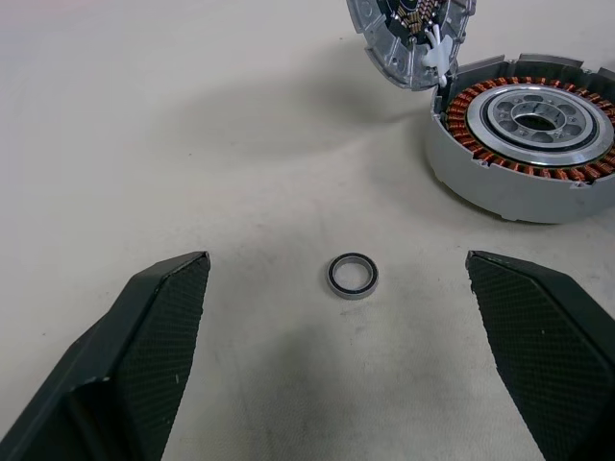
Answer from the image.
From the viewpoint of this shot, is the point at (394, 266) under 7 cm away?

Nope.

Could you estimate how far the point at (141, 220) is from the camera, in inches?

Depth: 6.8 in.

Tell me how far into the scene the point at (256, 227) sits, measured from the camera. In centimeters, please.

I'd say 16.4 cm.

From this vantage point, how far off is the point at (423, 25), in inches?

The point at (423, 25) sits about 6.6 in away.

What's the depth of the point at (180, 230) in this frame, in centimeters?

Close to 16.6 cm.

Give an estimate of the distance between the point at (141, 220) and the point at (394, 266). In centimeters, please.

Close to 11.3 cm.

